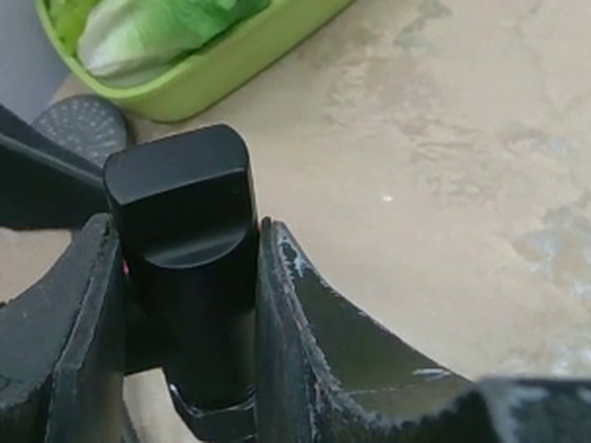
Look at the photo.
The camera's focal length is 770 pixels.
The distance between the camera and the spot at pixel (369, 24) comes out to 67.7 cm.
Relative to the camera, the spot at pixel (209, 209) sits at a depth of 12.9 cm.
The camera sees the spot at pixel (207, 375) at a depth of 15.4 cm.
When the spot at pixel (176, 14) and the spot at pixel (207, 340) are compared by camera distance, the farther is the spot at pixel (176, 14).
